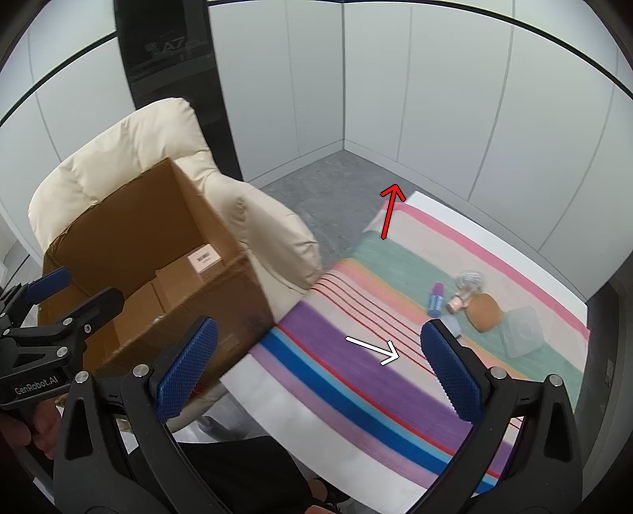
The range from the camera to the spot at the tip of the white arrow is 29.5 cm.
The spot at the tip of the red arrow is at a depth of 128.0 cm.
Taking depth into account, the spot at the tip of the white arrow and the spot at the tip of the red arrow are 115.1 cm apart.
